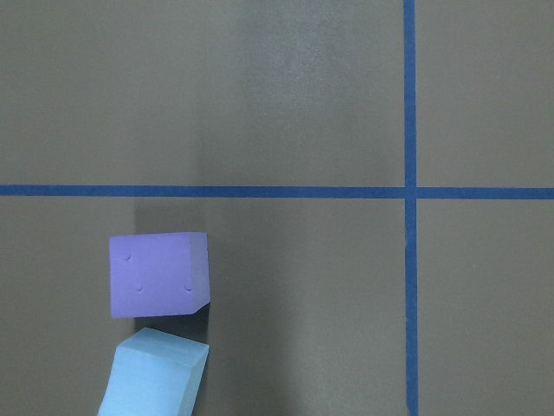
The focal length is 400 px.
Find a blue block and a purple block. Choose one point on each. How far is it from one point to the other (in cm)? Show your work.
Blue block: pixel (158, 366), depth: about 29.5 cm
Purple block: pixel (158, 270), depth: about 29.8 cm
Difference in the image plane: about 7.0 cm
Depth difference = 29.8 - 29.5 = 0.3 cm
Distance = sqrt(difference in the image plane^2 + depth difference^2) = sqrt(7.0^2 + 0.3^2) = 7.0 cm
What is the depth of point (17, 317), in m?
0.36
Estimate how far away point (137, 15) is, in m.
0.38
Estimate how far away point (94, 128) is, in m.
0.37
